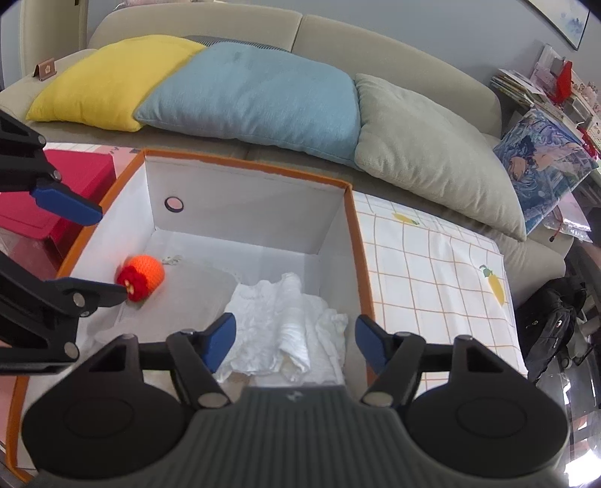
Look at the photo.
Please determine whether pixel 375,234 is closer to the camera than pixel 144,152. Return a boolean. False
So how far away from us is pixel 203,121 in this picture? 430 mm.
Camera-to-pixel 111,81 range? 405 mm.
From the camera, how far is pixel 396,259? 384 mm.
Depth to pixel 442,235, please. 431 mm.
Say the depth of pixel 431,251. 413 mm.
